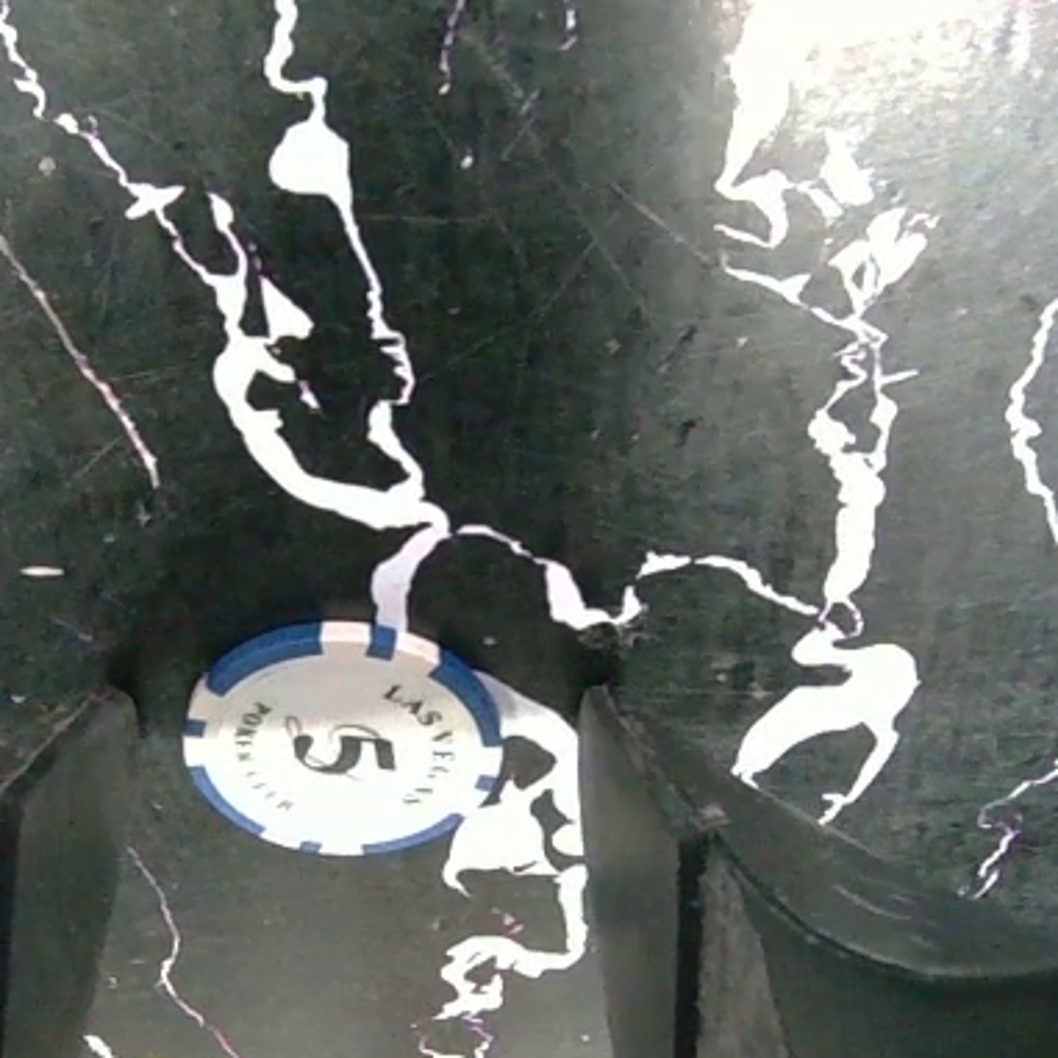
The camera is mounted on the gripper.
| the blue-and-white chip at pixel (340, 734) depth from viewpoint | 5.9 inches |
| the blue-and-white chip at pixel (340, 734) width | 1.5 inches |
